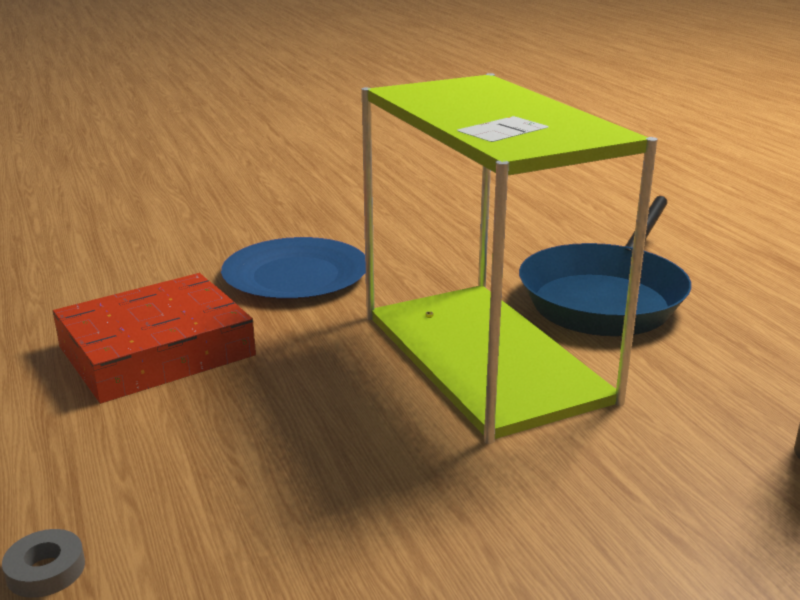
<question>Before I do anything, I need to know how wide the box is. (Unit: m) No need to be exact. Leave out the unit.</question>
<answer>0.2</answer>
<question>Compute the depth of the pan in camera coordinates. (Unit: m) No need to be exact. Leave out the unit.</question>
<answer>1.4</answer>
